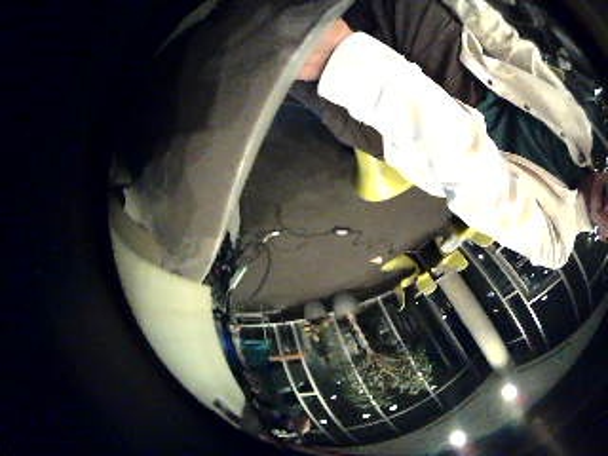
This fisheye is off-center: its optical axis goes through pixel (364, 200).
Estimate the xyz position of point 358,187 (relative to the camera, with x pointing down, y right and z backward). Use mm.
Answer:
(-57, -27, -593)

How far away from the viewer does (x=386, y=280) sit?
3.141m

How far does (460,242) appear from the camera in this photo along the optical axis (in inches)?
116.32

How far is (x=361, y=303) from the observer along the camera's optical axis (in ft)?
9.577

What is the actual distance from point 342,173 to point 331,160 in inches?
5.12

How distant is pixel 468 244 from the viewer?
3103 millimetres

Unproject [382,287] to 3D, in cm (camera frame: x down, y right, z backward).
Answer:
(238.2, 49.6, -351.4)

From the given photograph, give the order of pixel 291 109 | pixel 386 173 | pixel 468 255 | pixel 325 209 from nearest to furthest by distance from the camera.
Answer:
1. pixel 386 173
2. pixel 291 109
3. pixel 325 209
4. pixel 468 255

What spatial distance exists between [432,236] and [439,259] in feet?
1.836

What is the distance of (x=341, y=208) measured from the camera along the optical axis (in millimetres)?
1157

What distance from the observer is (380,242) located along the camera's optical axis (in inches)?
70.38

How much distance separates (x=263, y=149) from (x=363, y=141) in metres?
0.720

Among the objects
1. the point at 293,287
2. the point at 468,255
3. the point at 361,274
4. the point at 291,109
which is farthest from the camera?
the point at 468,255

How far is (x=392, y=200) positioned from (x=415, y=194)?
0.922 feet

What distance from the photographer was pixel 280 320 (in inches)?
83.93

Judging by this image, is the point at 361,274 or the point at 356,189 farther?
the point at 361,274

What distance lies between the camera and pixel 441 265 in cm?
258.0

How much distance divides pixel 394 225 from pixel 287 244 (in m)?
1.158

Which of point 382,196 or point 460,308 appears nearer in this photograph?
point 382,196

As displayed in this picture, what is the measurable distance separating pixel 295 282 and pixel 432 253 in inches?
100.30

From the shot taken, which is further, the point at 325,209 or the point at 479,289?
the point at 479,289

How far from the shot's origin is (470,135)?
0.121 metres

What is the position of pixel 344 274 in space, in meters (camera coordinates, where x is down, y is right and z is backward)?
(1.125, -0.302, -2.016)
